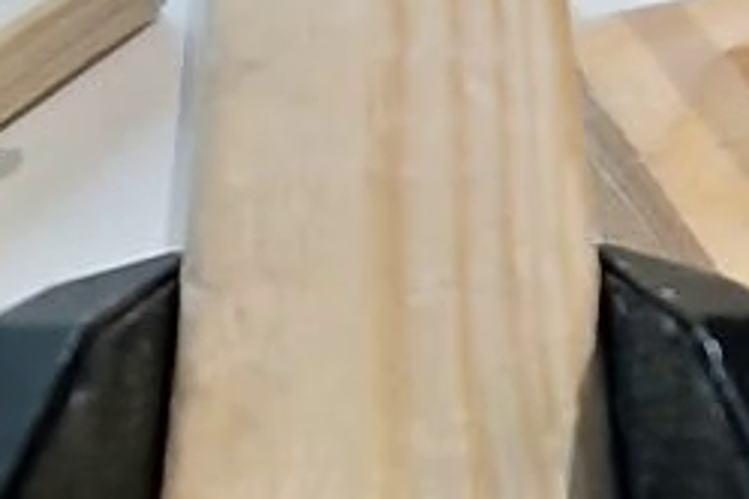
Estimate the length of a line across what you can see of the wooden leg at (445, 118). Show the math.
Actual size: about 4.2 cm
Opposite edges: (191, 118), (582, 118)
Size in pixels = 582 - 191 = 391 px
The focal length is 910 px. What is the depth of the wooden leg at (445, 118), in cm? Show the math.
Distance = focal length * actual size / size in pixels = 910 * 4.2 / 391 = 9.8 cm
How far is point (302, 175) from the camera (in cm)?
9.3
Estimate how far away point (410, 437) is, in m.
0.08
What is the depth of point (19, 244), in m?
0.17
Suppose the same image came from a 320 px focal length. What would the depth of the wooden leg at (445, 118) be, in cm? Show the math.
Distance = focal length * actual size / size in pixels = 320 * 4.2 / 391 = 3.4 cm
